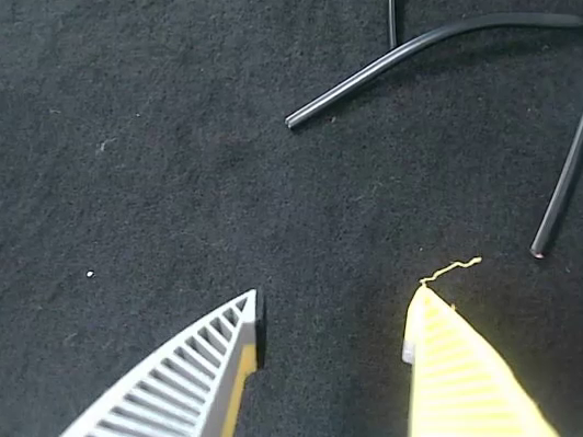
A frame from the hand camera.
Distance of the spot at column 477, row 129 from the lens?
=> approx. 16.0 centimeters
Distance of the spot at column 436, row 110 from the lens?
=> approx. 16.5 centimeters
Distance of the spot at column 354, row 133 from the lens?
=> approx. 16.9 centimeters
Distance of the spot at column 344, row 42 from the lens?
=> approx. 18.0 centimeters
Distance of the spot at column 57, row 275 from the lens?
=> approx. 17.8 centimeters
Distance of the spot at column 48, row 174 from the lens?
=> approx. 19.2 centimeters
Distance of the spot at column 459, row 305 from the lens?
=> approx. 14.6 centimeters
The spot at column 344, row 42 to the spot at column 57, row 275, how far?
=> approx. 13.2 centimeters
